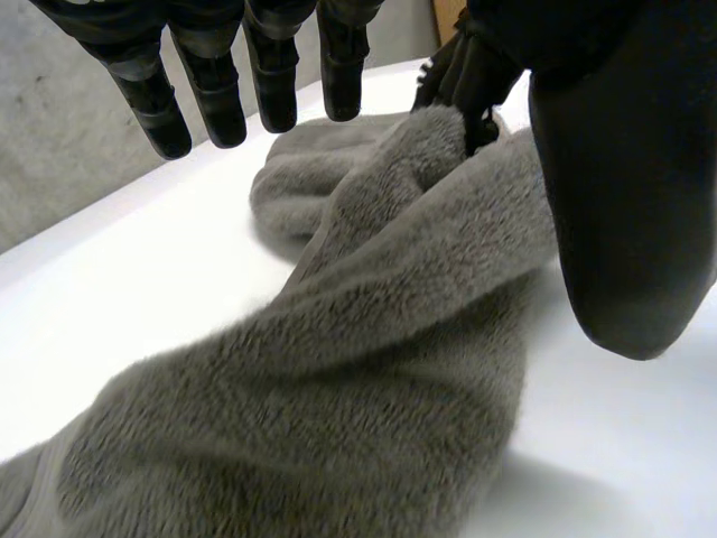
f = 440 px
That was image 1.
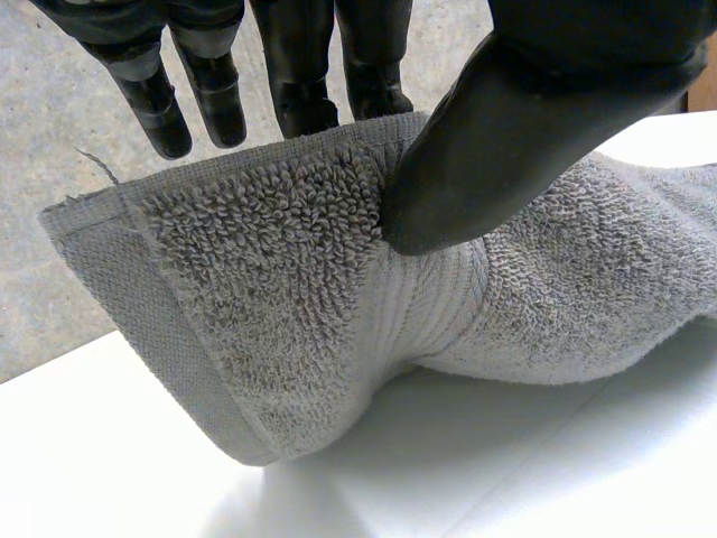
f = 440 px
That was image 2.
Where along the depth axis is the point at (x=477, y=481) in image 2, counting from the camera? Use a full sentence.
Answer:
In camera coordinates, the point at (x=477, y=481) in image 2 has a depth of 9.2 inches.
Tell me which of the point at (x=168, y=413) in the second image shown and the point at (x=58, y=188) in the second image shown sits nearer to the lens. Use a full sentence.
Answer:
Checking the point at (x=168, y=413) in the second image shown against the point at (x=58, y=188) in the second image shown, the one with less depth is the point at (x=168, y=413) in the second image shown.
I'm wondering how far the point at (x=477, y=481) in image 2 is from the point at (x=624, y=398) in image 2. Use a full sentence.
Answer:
The real-world distance between the point at (x=624, y=398) in image 2 and the point at (x=477, y=481) in image 2 is approximately 4.0 inches.
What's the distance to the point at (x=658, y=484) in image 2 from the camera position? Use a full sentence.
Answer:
From where the picture was taken, the point at (x=658, y=484) in image 2 is about 8.2 inches away.
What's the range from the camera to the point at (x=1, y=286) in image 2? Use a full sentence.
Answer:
Seen from the camera, the point at (x=1, y=286) in image 2 lies at a depth of 21.4 inches.
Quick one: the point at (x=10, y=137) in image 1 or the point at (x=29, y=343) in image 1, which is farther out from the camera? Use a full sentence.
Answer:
Of the pair the point at (x=29, y=343) in image 1 and the point at (x=10, y=137) in image 1, the one farther out is the point at (x=10, y=137) in image 1.
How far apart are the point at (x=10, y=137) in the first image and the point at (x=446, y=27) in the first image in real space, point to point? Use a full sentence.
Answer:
The direct distance between the point at (x=10, y=137) in the first image and the point at (x=446, y=27) in the first image works out to 44.2 inches.
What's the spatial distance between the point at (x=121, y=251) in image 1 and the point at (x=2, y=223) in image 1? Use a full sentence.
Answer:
Going straight from the point at (x=121, y=251) in image 1 to the point at (x=2, y=223) in image 1 covers 10.4 inches.
